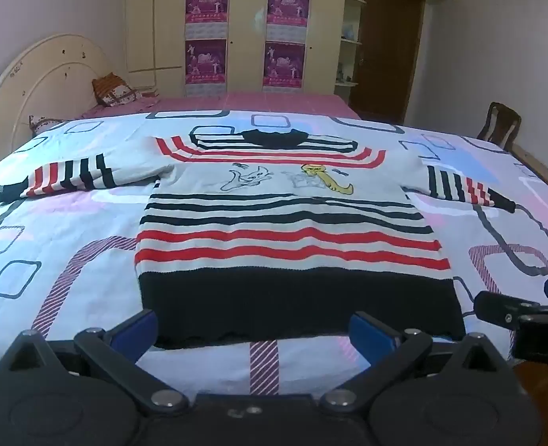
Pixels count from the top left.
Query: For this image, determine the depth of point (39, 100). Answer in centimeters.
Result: About 109.5 cm.
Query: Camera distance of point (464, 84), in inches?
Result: About 93.3 in.
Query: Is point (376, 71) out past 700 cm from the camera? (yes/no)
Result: No.
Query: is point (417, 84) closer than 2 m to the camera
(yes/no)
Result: No.
